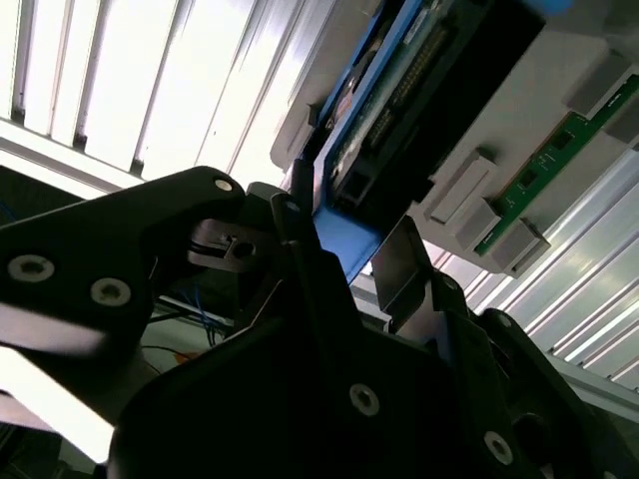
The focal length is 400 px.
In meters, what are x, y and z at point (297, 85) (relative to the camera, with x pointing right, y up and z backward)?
(-0.014, 0.096, -0.248)

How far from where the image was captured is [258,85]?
248 mm

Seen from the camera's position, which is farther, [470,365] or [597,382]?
[597,382]

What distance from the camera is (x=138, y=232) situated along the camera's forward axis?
0.079 m

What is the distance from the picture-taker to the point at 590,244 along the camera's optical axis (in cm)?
30.8

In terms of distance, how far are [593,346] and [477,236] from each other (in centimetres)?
20.6

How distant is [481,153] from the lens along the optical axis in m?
0.260

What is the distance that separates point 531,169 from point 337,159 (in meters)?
0.188

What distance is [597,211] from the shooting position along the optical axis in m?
0.292

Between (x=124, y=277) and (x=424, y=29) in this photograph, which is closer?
(x=124, y=277)

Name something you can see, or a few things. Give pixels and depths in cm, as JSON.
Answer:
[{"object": "disk", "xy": [419, 90], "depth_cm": 9.9}]

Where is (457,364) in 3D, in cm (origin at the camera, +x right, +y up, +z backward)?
(2.9, -2.7, -8.3)

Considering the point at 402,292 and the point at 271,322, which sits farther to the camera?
the point at 402,292

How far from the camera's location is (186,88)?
25.0 cm

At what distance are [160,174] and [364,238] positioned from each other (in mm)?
210

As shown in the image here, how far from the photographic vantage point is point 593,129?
8.98 inches

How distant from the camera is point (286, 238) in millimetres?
100

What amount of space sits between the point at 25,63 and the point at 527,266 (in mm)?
361
